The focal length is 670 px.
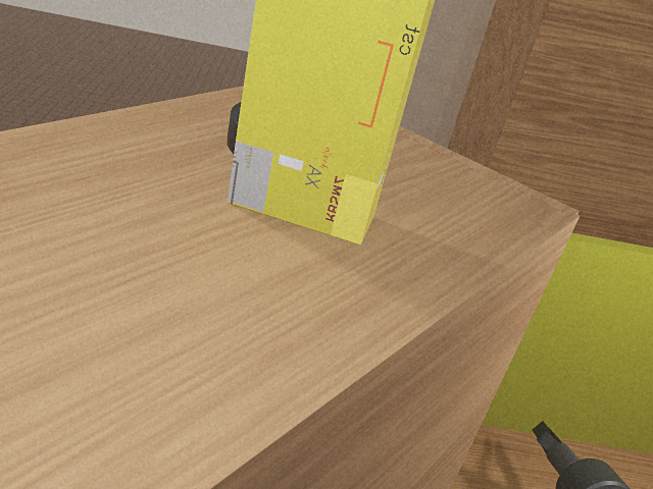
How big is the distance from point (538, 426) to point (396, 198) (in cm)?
58.4

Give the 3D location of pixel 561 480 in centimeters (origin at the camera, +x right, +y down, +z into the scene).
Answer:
(27.9, 28.1, 80.7)

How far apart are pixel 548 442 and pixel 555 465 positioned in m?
0.031

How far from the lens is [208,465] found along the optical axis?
0.870 ft

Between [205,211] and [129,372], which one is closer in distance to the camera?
[129,372]

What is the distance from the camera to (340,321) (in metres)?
0.361

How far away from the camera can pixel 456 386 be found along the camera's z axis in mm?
498

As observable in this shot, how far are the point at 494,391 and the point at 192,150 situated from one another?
14.05 inches

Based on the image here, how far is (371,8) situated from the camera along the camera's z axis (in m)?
0.360

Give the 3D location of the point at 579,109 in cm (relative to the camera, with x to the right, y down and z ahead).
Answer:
(80.8, -43.4, 218.0)

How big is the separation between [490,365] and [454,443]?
9.6cm

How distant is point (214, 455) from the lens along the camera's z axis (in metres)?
0.269

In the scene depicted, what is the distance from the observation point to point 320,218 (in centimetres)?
43.0

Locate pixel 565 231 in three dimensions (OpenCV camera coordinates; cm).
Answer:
(18.5, -1.0, 52.7)

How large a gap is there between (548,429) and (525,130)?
148.5cm

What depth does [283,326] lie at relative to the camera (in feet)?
1.140

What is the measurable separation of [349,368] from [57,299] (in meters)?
0.150

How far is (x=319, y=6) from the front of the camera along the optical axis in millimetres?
367

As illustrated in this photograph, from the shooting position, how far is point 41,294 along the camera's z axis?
12.93 inches
